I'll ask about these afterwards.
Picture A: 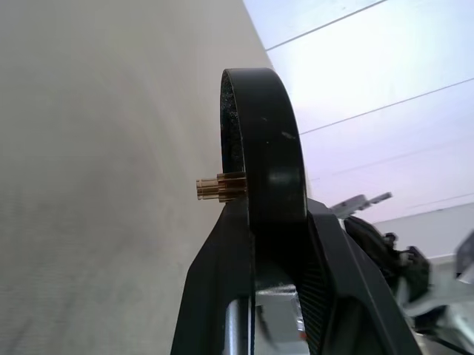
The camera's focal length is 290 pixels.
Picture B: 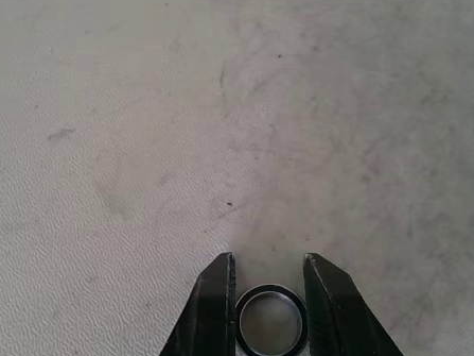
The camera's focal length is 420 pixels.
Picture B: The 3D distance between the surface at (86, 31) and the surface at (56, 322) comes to 8.9 cm.
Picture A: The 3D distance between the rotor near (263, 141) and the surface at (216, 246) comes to 2.7 cm.
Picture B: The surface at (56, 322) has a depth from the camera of 9.3 cm.
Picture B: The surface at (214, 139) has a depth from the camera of 11.7 cm.
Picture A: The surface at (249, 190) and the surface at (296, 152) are 1.5 cm apart.
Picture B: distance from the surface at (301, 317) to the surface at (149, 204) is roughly 4.7 cm
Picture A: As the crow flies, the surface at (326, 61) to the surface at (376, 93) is 20.7 cm.
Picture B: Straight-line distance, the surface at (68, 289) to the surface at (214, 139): 5.4 cm.
